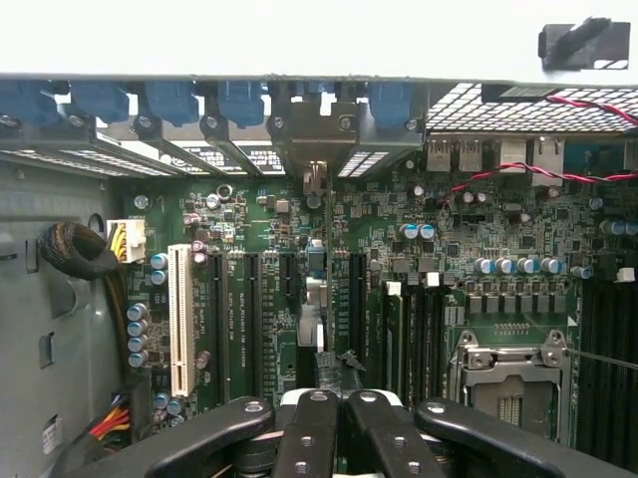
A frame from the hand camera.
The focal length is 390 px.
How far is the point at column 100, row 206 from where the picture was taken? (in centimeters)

Maybe 21.5 cm.

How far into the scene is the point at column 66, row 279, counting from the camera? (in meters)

0.184 m, roughly.

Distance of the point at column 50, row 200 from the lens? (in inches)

The point at column 50, row 200 sits about 6.8 in away.

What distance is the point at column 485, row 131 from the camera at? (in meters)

The camera is 0.196 m from the point at column 485, row 131.

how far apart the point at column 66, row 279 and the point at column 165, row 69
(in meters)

Around 0.147 m.

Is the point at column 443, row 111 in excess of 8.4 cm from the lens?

Yes

